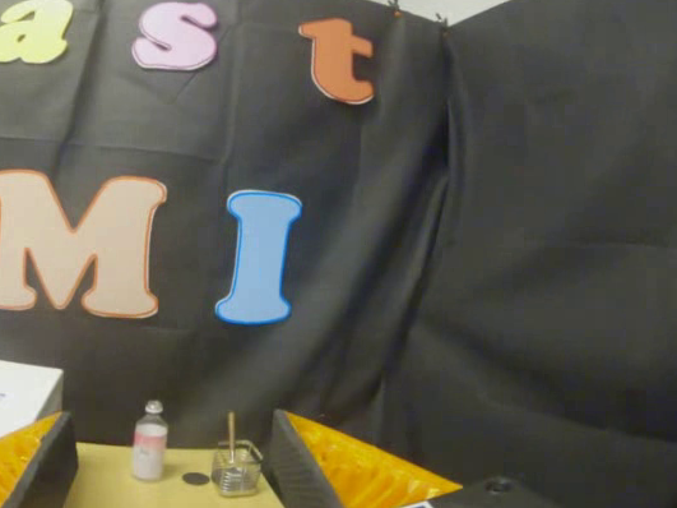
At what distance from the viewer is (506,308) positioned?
753mm

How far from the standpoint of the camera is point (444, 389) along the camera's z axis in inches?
32.55

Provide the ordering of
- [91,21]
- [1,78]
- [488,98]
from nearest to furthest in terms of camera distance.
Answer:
1. [1,78]
2. [91,21]
3. [488,98]

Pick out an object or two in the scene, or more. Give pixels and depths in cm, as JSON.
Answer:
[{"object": "microwave oven", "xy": [17, 393], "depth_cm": 38.9}, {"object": "small bottle", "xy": [149, 442], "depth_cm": 58.3}]

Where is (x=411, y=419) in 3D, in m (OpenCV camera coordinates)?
(0.199, 0.419, 0.877)

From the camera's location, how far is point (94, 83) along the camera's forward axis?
2.141ft

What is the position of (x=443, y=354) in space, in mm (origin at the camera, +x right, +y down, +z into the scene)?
(243, 238, 857)

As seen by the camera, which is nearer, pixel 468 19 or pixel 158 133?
pixel 158 133

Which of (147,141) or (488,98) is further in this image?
(488,98)

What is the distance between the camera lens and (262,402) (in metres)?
0.811

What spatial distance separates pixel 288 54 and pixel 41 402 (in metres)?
0.910

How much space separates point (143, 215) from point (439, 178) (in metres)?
0.671

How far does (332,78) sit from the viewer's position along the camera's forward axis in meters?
0.867

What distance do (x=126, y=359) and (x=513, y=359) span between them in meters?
0.744

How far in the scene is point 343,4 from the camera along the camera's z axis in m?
0.903

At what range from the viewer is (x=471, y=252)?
85.4 cm

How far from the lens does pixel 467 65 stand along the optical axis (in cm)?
91.7

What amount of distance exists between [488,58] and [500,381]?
79.6cm
